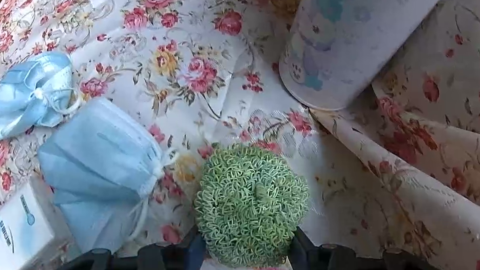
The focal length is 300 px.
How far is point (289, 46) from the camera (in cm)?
17.7
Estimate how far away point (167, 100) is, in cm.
20.8
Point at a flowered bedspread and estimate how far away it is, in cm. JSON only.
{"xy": [169, 19], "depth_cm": 22.8}
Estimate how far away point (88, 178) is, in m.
0.149
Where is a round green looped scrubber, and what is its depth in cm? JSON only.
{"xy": [253, 209], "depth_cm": 11.9}
